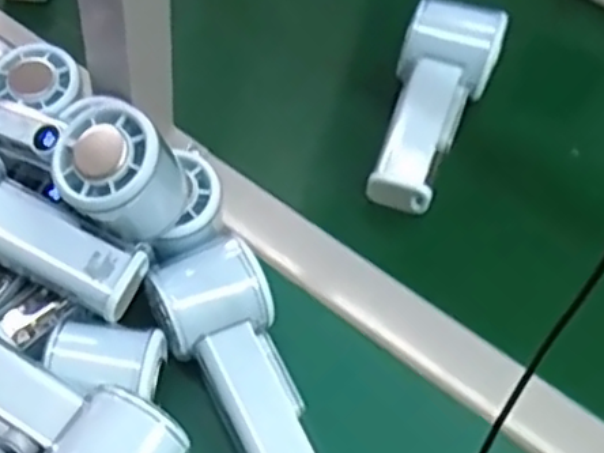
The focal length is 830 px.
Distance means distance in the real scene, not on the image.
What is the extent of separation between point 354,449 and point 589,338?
0.248 metres

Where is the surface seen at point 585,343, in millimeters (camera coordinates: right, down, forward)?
(202, 88, 636)

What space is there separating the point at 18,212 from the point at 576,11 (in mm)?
507

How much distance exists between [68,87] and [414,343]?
0.264 meters

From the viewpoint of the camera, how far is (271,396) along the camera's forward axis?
17.20 inches

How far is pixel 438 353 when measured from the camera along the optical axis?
1.672 ft

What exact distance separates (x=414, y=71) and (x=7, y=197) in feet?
0.952

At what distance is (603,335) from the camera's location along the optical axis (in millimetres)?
635

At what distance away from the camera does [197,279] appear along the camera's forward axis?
1.484 ft

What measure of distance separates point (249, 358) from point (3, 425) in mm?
137

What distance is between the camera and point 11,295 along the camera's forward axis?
0.447 meters

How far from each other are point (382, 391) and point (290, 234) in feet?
0.355

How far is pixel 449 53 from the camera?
58.1 cm

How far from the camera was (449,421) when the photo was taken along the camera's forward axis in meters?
0.470

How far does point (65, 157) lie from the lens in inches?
16.30

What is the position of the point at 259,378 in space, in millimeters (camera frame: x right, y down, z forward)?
(-25, 82, 440)

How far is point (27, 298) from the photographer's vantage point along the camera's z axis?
17.59 inches

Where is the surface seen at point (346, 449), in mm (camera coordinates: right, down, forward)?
(23, 127, 468)
